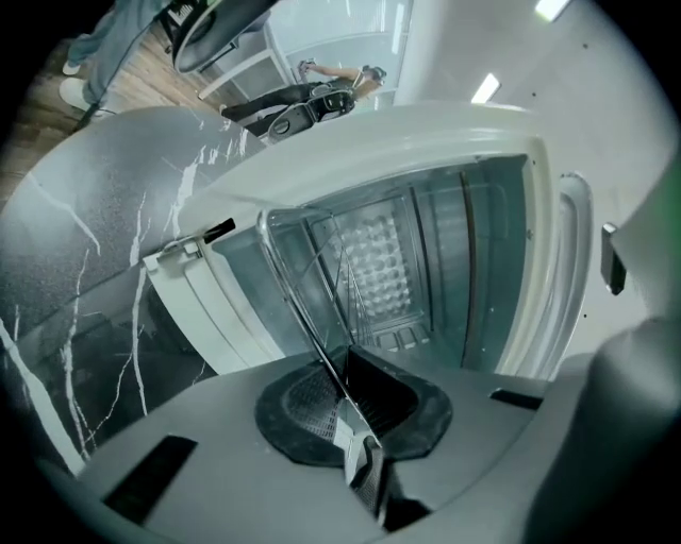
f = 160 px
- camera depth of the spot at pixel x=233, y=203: 6.6 cm
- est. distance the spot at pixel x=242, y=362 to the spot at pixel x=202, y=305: 4.5 cm
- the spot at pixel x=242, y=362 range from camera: 8.6 cm
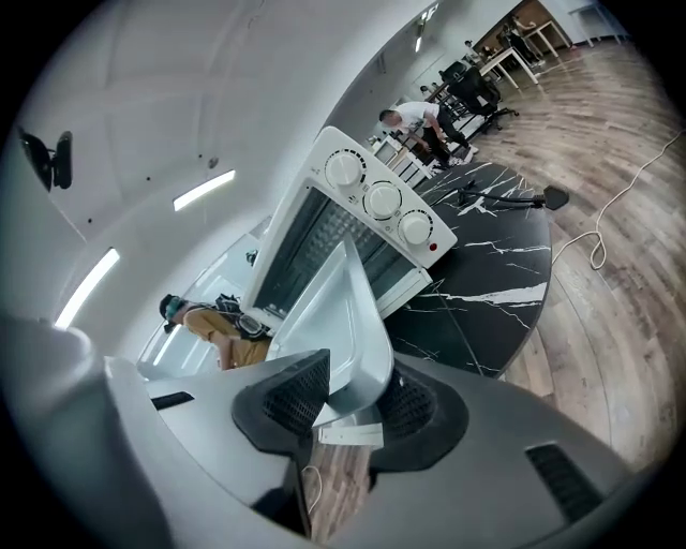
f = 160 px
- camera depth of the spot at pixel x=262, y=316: 35.7 cm
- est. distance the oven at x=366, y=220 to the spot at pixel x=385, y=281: 14.4 cm
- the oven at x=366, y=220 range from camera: 21.8 cm
